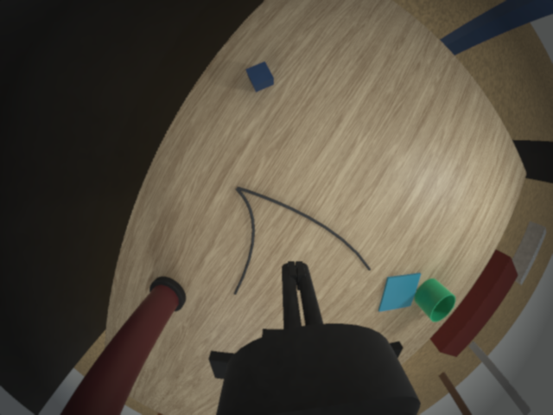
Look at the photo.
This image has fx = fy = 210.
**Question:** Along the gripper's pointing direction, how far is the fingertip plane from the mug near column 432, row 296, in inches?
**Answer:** 6 inches

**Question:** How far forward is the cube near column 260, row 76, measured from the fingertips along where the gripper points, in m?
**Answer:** 0.18 meters

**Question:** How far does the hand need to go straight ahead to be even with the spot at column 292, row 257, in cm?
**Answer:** 22 centimeters

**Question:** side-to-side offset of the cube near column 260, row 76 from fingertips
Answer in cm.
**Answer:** 4 centimeters to the left

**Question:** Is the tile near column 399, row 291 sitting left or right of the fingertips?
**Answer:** Right

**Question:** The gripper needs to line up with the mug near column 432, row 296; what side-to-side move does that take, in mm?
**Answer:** 346 millimeters to the right

